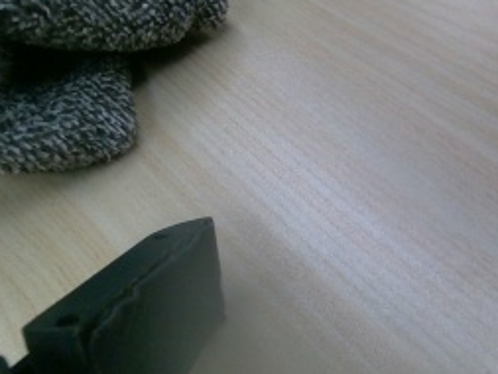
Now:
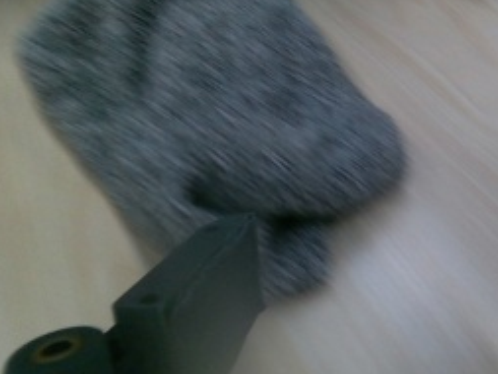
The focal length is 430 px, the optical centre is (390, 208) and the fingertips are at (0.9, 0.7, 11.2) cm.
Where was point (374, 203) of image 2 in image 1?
[196, 48]
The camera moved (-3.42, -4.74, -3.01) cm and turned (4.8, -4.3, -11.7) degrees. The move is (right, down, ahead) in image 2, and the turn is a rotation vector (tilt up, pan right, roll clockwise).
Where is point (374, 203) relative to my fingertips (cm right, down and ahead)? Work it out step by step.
In image 1: (196, 48)
Lens distortion: small
Corrected for the turn = (196, 48) rotated by (-4.8, 4.3, 11.7) degrees = (269, 61)
Disparity in y = 61 - 203 = -142 px
Pixels from centre = 61 - 208 = -147 px
Depth = (focal length · move down - pixels from centre · move ahead) / disparity = (430 · (-4.74) - (-147) · (-3.01)) / (-142) = (-2038.2 - 442.47) / (-142) = -2480.67 / (-142) = 17.5 cm
Right of the camera = (x - centre x) · depth / focal length = (374 - 390) · 17.5 / 430 = -0.7 cm
Down from the camera = (y - centre y) · depth / focal length = (203 - 208) · 17.5 / 430 = -0.2 cm
Offset = (right, down, depth) - fingertips = (-0.7, -0.2, 17.5) - (0.9, 0.7, 11.2) = (-1.6, -0.9, 6.3) cm
Would closing now pinch that exact spot? no
